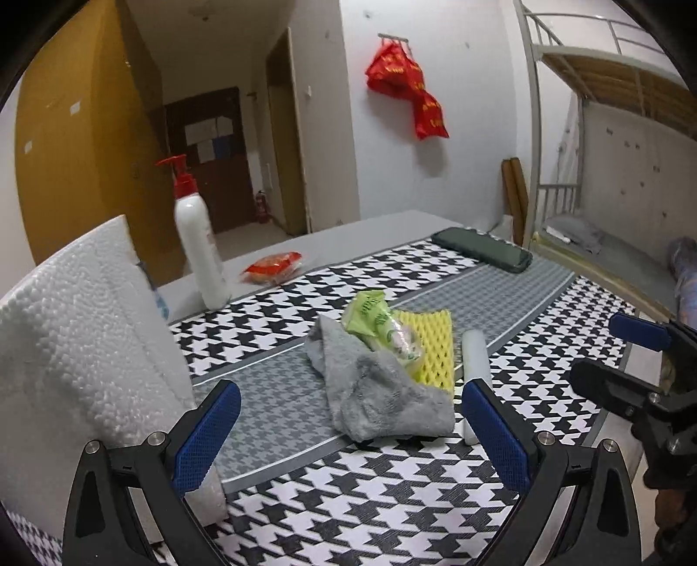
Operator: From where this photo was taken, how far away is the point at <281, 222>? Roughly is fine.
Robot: Estimated at 3.01 m.
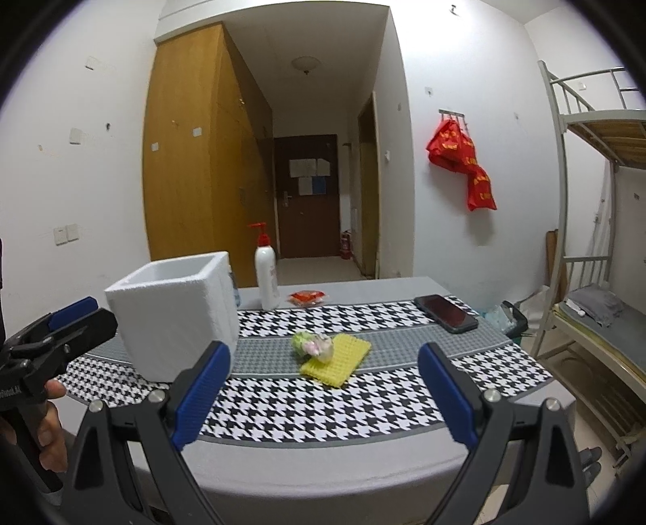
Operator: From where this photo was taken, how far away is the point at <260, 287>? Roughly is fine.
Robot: Estimated at 0.55 m.
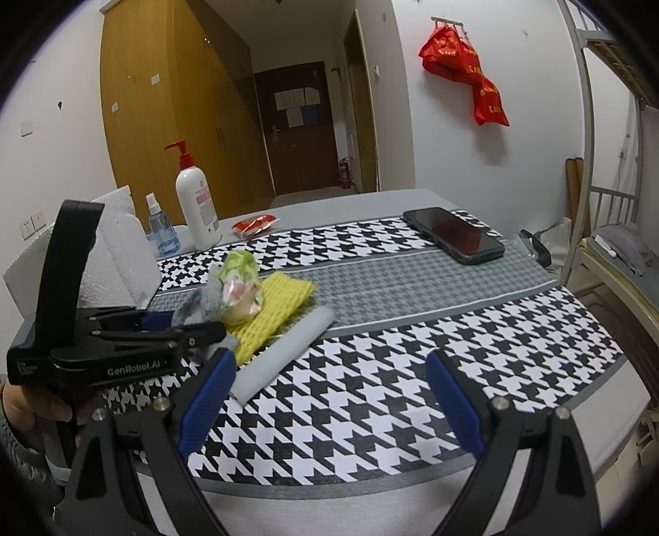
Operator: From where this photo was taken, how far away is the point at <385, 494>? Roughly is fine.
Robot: Estimated at 0.10 m.
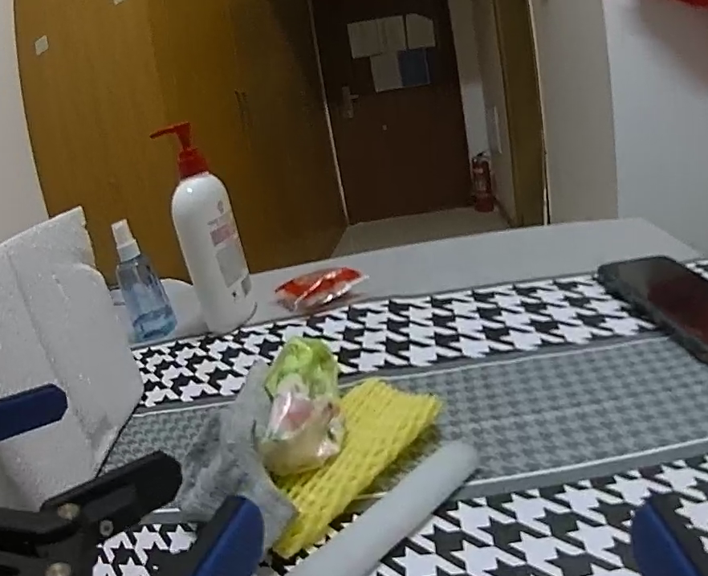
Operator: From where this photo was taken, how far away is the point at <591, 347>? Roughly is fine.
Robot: Estimated at 0.29 m.
